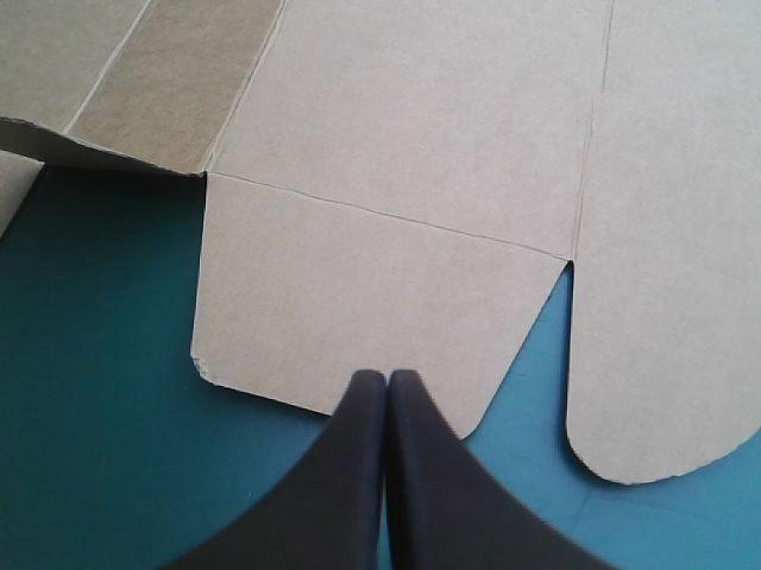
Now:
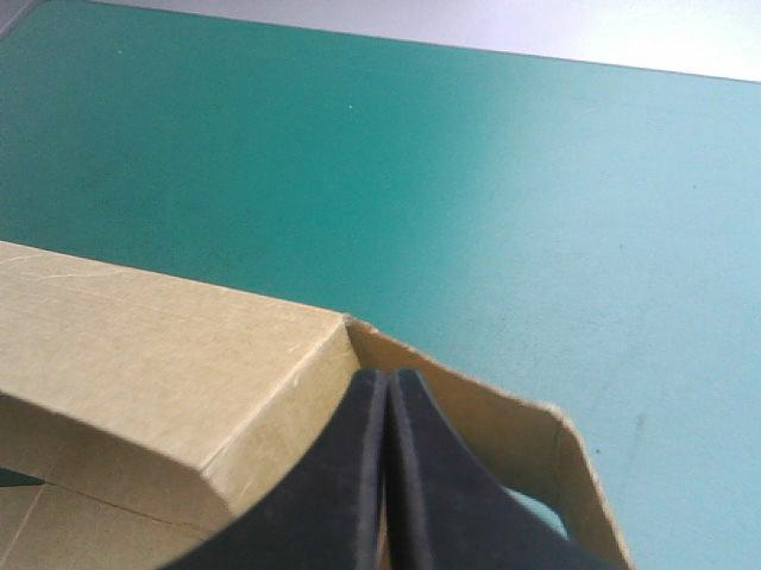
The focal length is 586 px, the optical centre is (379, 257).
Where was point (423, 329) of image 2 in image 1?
out of view
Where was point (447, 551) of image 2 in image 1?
on the gripper
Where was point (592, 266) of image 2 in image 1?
out of view
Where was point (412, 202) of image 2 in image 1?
out of view
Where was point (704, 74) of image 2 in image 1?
out of view
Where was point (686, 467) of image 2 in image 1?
[637, 51]
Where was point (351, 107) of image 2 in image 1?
out of view
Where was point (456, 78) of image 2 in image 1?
out of view
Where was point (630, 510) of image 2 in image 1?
[577, 96]
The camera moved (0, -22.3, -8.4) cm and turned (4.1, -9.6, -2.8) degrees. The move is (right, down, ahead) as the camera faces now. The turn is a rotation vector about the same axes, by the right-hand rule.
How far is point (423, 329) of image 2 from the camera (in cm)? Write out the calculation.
Same point in image 1: out of view, so can't triangulate
Depth ≈ 48.0 cm
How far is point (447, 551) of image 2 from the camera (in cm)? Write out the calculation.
Same point in image 1: it moves with the camera, so can't triangulate
Depth ≈ 6.2 cm
